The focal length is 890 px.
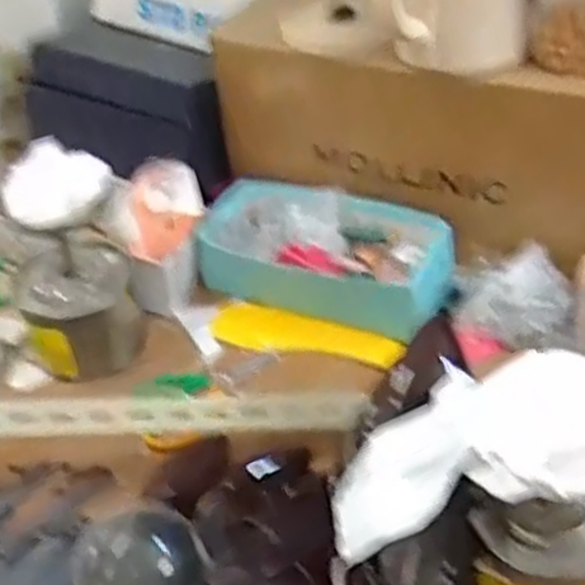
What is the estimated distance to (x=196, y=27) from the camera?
1246 millimetres

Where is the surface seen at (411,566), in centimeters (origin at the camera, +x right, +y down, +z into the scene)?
(9.6, 22.0, 70.3)

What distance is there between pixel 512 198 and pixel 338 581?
0.51 m

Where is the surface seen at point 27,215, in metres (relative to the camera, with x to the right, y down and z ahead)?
(-0.269, -0.078, 0.919)

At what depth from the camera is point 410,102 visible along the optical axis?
3.431 feet

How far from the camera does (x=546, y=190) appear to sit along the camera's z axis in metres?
1.01

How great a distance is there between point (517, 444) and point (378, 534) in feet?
0.44

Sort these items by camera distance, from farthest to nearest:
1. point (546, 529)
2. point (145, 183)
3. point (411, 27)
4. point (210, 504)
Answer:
point (145, 183) → point (411, 27) → point (210, 504) → point (546, 529)

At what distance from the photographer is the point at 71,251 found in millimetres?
1025

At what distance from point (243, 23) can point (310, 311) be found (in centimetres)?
35.1

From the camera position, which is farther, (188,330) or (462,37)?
(188,330)

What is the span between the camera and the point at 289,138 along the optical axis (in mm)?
1131

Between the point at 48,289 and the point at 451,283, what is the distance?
0.47 metres

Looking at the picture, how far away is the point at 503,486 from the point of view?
642 mm

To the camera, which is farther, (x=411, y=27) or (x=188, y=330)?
(x=188, y=330)

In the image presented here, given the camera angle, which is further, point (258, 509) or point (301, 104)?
point (301, 104)

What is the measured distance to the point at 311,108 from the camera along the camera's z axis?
3.588 feet

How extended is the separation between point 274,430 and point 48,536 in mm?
241

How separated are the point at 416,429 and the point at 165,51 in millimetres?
780

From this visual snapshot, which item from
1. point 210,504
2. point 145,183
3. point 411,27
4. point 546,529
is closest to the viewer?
point 546,529

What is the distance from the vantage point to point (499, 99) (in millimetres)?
993

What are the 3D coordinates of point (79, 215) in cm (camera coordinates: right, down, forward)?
(-22.0, -7.9, 93.2)

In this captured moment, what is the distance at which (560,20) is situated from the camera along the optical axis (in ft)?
3.12
